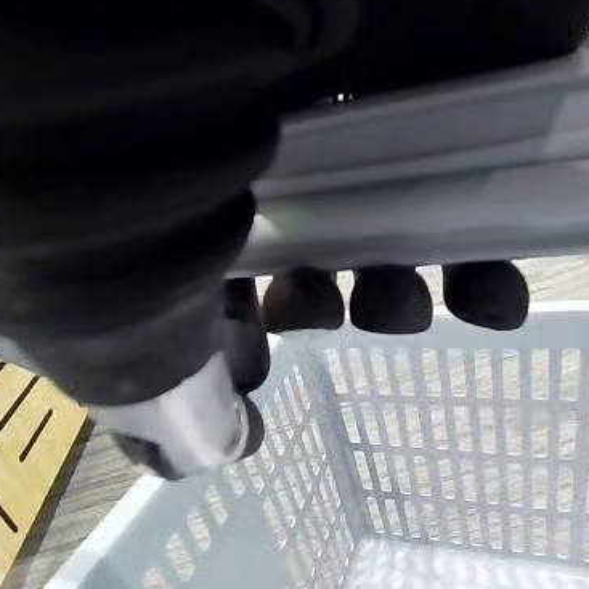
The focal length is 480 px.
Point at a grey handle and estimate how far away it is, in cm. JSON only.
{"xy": [568, 151], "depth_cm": 7.4}
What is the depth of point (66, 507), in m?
1.009
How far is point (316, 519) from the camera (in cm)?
31.0
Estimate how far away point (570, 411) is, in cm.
27.3
